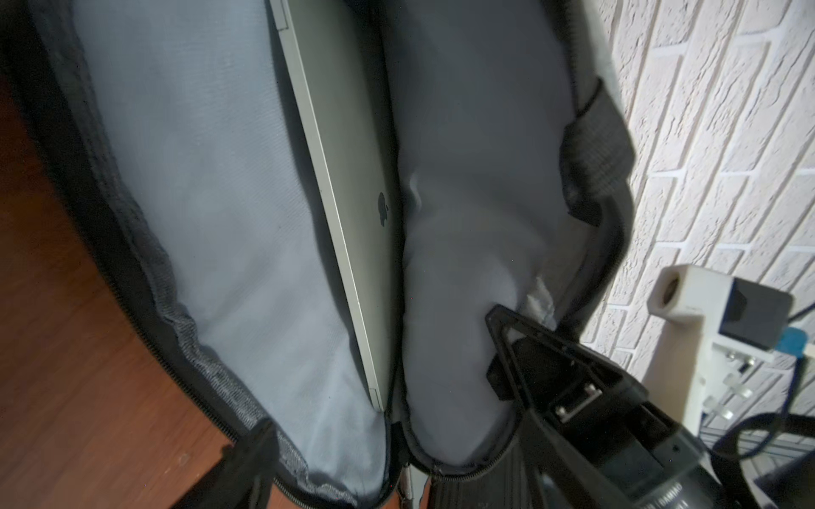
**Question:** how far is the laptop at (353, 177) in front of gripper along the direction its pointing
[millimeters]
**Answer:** To be level with the laptop at (353, 177), the gripper must still advance 143 millimeters.

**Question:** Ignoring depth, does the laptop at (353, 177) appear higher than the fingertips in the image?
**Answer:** Yes.

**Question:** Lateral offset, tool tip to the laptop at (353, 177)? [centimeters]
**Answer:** The sideways correction needed to align the end effector with the laptop at (353, 177) is 3.5 centimeters left.

